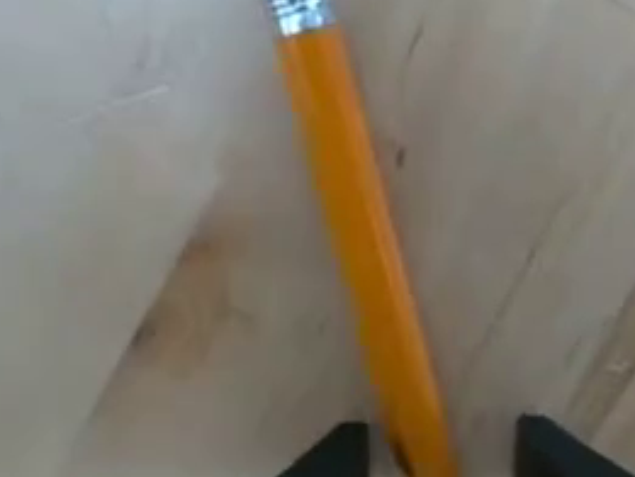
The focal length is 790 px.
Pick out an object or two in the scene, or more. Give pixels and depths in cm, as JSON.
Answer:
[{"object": "orange pencil", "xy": [358, 278], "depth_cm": 9.9}]

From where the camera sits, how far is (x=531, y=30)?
3.70 inches

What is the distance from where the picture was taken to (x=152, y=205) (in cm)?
10.3

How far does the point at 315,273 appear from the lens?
0.339ft

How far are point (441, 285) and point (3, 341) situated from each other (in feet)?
0.195

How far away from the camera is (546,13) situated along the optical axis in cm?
9.3

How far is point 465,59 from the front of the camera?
9.5 cm

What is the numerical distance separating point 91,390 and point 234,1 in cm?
5.5

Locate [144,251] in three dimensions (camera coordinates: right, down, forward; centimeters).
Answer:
(-2.2, 0.2, 10.4)

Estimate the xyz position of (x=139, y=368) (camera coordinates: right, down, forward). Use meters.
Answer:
(-0.024, 0.018, 0.108)

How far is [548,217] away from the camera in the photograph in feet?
0.325

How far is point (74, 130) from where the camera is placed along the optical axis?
0.101m

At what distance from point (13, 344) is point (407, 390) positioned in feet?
0.176

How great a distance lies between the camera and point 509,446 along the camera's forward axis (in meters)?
0.106

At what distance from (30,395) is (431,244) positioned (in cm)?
5.9

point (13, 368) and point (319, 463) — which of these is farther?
point (13, 368)
